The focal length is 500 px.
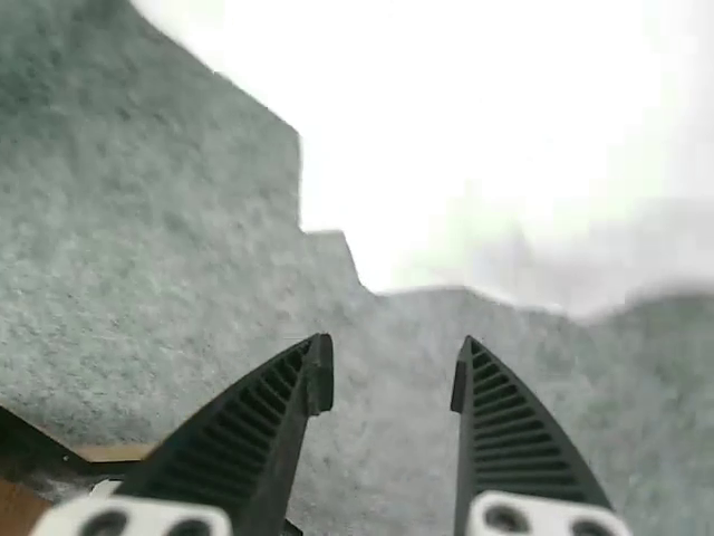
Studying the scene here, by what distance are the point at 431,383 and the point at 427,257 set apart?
5.6cm

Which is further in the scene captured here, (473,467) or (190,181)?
(190,181)

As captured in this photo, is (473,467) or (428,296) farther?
(428,296)

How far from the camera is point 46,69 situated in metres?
0.142

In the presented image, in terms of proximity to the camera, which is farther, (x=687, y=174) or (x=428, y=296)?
(x=428, y=296)

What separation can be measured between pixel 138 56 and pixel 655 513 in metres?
0.271

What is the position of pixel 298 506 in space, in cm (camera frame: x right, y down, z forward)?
(-3.3, 11.2, 23.9)

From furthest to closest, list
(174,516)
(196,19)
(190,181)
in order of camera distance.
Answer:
1. (190,181)
2. (196,19)
3. (174,516)

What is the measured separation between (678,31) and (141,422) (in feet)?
0.774

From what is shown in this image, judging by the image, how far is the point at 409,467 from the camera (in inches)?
8.68

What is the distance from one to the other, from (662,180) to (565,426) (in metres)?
0.104

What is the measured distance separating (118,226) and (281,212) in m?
0.055

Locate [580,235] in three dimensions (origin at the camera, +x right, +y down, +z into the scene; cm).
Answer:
(6.7, -1.1, 15.9)

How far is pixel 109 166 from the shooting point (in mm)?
156

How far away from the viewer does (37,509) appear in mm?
253

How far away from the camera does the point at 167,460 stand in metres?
0.084

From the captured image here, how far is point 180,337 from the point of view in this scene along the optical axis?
0.191m

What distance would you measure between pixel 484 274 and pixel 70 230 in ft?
0.457

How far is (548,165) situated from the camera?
148 millimetres

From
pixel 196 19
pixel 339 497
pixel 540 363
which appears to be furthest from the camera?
pixel 339 497

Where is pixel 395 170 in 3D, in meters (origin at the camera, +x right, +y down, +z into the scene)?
(0.008, -0.030, 0.151)

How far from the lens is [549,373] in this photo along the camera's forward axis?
0.189 m

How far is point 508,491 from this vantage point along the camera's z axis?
8.1 cm
